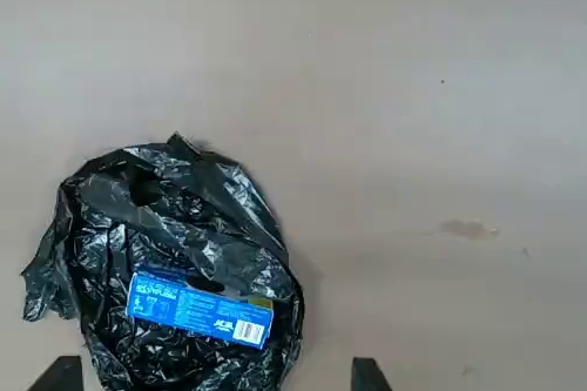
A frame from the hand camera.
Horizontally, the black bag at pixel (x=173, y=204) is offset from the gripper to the left.
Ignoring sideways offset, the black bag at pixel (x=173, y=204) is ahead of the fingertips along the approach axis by 355 mm.
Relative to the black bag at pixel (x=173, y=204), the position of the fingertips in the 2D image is lower.
